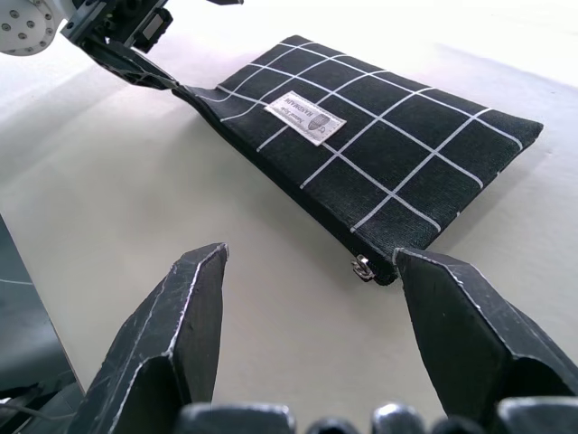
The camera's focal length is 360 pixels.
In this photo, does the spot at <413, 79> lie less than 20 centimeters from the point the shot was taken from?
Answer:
no
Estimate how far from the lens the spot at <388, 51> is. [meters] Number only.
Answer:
0.281
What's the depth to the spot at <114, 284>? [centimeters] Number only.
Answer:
21.1
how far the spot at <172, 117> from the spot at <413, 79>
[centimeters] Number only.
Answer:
18.7
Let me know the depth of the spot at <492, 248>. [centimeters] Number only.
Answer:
17.6
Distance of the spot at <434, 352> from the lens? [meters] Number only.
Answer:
0.078
